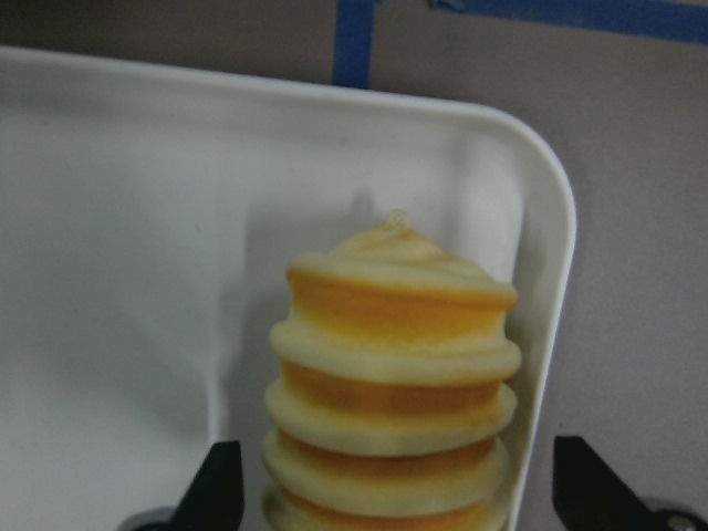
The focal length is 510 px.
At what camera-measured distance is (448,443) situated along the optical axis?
0.372 ft

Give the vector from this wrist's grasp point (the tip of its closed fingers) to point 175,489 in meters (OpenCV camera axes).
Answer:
(-0.068, 0.012, 0.000)

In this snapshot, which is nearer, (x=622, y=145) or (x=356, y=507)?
(x=356, y=507)

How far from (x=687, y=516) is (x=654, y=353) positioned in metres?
0.065

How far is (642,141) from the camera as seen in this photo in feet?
0.480

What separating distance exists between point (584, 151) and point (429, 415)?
8.8 centimetres

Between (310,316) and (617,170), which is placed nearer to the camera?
(310,316)

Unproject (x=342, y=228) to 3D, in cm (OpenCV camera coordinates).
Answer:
(-0.4, -1.0, 14.5)

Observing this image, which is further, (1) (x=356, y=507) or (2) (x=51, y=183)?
(2) (x=51, y=183)

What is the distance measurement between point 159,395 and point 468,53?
131 millimetres

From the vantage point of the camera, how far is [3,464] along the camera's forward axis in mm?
155

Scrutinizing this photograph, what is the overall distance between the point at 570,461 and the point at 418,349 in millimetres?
58

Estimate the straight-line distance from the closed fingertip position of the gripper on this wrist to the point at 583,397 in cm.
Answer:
6.3

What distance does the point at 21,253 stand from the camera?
0.141 metres

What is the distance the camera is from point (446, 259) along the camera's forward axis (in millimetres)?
123

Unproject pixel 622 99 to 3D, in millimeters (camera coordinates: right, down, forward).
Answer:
(74, -47, 143)

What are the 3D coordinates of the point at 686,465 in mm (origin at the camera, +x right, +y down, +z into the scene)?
(111, 67, 172)

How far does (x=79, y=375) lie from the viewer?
150 millimetres

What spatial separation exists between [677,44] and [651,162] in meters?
0.032

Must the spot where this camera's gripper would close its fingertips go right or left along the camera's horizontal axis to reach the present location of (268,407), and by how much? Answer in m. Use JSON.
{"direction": "left", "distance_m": 0.033}

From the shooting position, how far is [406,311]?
11.1cm

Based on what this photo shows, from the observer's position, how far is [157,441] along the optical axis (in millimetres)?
156

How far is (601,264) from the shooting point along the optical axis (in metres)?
0.154
